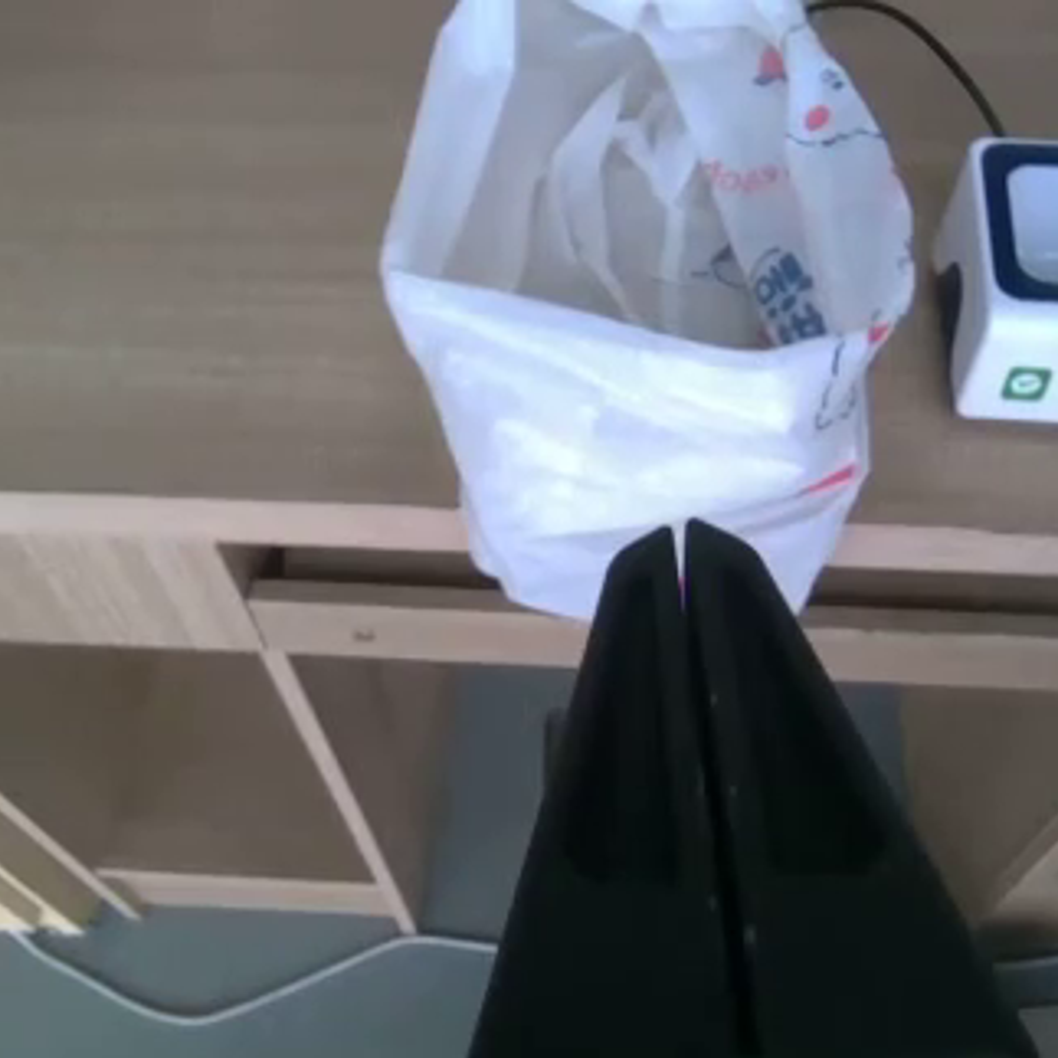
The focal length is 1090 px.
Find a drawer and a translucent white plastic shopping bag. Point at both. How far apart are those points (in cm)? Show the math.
Drawer: pixel (96, 591), depth ≈ 54.7 cm
Translucent white plastic shopping bag: pixel (650, 260), depth ≈ 54.0 cm
Gap across the image ≈ 32.5 cm
Depth gap = 54.7 − 54.0 = 0.7 cm
Total distance = √(gap across the image² + depth gap²) = √(32.5² + 0.7²) = 32.5 cm
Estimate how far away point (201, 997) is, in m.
1.067
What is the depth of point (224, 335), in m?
0.515
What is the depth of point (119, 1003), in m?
1.063
